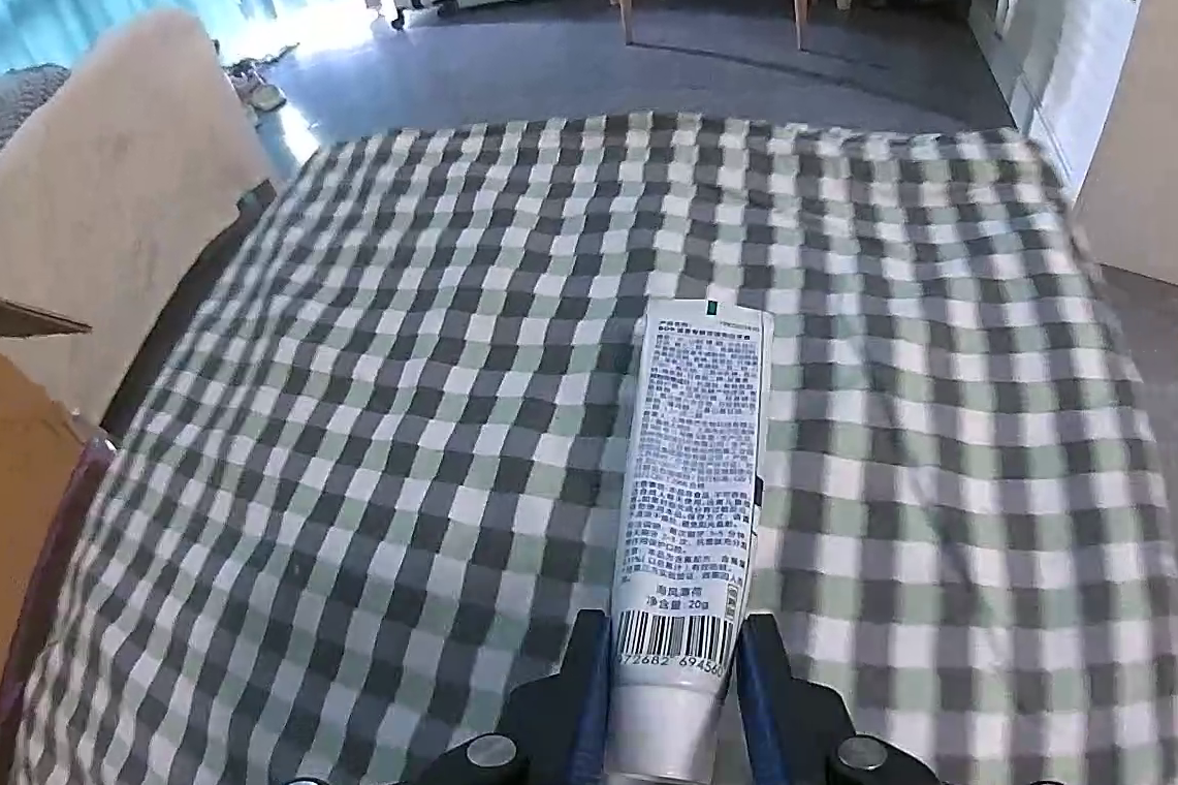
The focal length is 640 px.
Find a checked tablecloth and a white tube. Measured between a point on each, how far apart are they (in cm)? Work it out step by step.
Checked tablecloth: pixel (364, 445), depth ≈ 17.5 cm
White tube: pixel (694, 484), depth ≈ 12.9 cm
Difference across the image ≈ 9.7 cm
Depth difference = 17.5 − 12.9 = 4.6 cm
Total distance = √(difference across the image² + depth difference²) = √(9.7² + 4.6²) = 10.7 cm
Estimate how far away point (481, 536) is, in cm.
15.7
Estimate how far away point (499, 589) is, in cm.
14.9
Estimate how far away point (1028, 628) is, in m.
0.128
